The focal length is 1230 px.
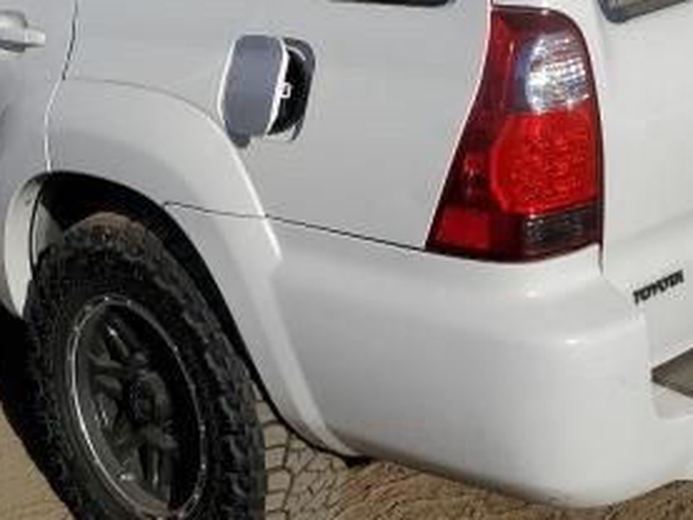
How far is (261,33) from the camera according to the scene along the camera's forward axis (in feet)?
7.40

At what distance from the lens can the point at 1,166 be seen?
111 inches

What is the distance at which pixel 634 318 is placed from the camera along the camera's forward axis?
81.9 inches

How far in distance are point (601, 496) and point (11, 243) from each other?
1.52 metres

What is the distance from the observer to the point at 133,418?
283cm

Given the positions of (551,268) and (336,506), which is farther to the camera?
(336,506)

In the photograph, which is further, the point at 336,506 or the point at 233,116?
the point at 336,506

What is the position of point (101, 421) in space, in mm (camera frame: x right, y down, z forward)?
(-582, 380, 2935)

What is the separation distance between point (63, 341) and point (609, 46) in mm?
1491

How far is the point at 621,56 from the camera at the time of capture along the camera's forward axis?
2023 mm

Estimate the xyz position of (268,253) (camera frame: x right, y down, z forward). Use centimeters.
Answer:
(-14, -1, 228)

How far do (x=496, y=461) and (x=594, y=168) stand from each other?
52cm

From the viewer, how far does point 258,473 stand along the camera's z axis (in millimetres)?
2536

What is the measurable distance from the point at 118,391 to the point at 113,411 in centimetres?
10

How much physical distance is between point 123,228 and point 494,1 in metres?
1.02

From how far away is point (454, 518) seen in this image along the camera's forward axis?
125 inches

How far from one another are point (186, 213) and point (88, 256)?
383mm

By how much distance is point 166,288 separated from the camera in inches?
98.7

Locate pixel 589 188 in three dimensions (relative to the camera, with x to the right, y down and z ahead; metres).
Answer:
(0.39, -0.12, 2.03)

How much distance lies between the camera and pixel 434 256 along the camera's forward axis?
2078 mm

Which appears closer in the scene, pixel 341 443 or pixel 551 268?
pixel 551 268
